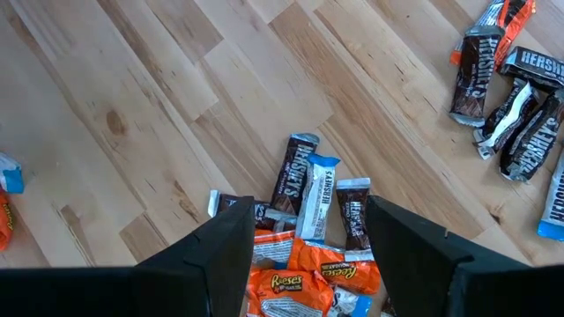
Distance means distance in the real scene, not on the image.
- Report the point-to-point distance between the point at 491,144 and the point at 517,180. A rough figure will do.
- 43 millimeters
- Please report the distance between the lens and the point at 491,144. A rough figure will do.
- 251 millimeters
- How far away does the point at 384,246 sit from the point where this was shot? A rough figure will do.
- 89 millimeters
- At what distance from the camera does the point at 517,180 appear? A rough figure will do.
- 256 millimeters
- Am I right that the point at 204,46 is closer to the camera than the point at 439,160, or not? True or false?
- false
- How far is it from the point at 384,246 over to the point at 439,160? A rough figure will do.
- 213 millimeters
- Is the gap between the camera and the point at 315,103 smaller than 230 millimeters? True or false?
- false
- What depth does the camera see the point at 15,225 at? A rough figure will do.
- 327 millimeters
